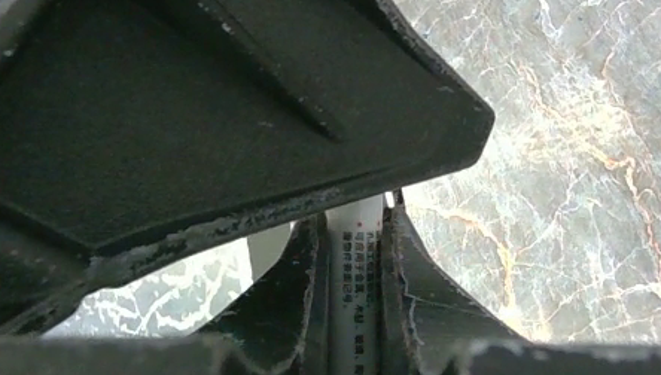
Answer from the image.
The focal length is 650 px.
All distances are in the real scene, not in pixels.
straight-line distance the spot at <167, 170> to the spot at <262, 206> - 1.6 cm
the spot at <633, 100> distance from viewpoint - 24.2 cm
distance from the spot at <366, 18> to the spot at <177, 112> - 3.6 cm
